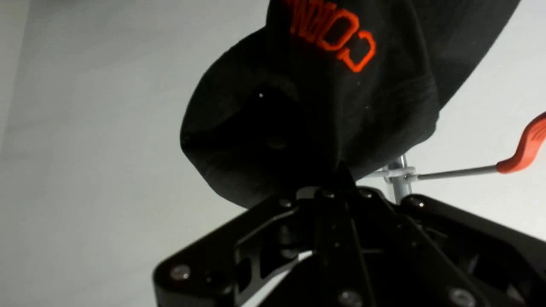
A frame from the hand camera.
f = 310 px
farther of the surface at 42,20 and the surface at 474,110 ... the surface at 42,20
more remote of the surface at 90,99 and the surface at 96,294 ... the surface at 90,99
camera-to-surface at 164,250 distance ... 81.8 cm
